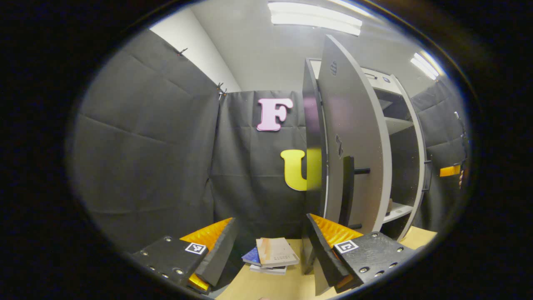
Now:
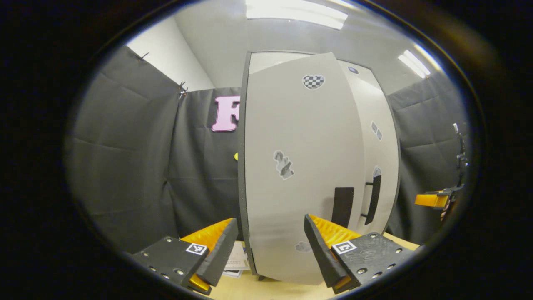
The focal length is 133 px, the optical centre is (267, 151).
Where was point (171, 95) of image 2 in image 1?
[211, 94]
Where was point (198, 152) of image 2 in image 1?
[243, 149]
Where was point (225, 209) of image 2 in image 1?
[270, 205]
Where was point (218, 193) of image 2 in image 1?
[263, 190]
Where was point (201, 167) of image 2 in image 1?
[247, 164]
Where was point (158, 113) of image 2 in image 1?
[202, 110]
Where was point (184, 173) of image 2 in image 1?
[228, 170]
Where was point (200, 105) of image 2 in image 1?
[243, 105]
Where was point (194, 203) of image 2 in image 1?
[236, 200]
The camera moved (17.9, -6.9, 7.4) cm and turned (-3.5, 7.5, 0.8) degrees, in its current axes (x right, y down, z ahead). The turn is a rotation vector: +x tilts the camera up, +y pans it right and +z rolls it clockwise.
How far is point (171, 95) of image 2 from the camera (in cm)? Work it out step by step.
In image 1: (211, 94)
Lens distortion: too large to triangulate
Depth by eye ≈ 73.9 cm
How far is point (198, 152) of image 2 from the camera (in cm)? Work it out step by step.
In image 1: (243, 149)
Lens distortion: too large to triangulate
Depth by eye ≈ 78.7 cm
